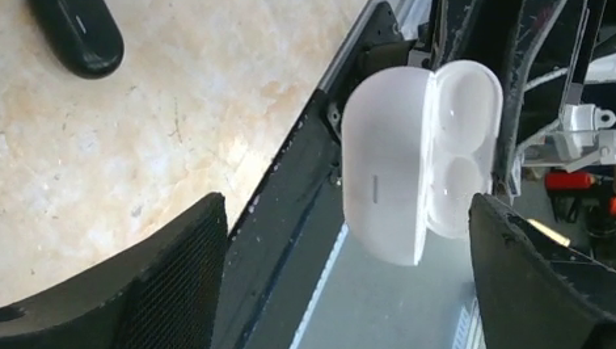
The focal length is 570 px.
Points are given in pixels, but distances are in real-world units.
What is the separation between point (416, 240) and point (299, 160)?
35.2 cm

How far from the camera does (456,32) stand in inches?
7.83

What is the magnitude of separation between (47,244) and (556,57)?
0.916 ft

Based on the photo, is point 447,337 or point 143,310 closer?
point 143,310

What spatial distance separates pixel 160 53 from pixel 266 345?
24.7 cm

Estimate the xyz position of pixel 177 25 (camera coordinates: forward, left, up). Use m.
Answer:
(0.402, 0.092, 0.105)

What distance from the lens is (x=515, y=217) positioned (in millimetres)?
123

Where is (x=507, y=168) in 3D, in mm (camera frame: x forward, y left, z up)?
(178, -64, 2)

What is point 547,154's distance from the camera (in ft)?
3.809

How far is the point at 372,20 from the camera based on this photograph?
2.070 feet

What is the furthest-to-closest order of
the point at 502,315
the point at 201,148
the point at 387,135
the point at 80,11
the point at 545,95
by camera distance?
the point at 201,148
the point at 80,11
the point at 545,95
the point at 387,135
the point at 502,315

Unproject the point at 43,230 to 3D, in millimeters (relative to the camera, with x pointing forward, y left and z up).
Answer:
(324, 144, -30)

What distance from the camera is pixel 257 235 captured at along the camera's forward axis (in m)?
0.471

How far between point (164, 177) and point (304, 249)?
0.170 meters

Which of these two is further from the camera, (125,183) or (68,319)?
(125,183)

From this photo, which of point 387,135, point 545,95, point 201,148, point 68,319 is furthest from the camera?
point 201,148

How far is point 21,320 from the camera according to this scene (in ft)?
0.245

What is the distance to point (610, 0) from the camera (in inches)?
11.08

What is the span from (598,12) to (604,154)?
3.046 feet

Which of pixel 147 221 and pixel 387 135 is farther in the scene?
pixel 147 221

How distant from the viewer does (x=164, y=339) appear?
10.0 centimetres

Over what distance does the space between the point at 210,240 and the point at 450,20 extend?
125 mm

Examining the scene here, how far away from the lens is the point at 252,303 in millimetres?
464
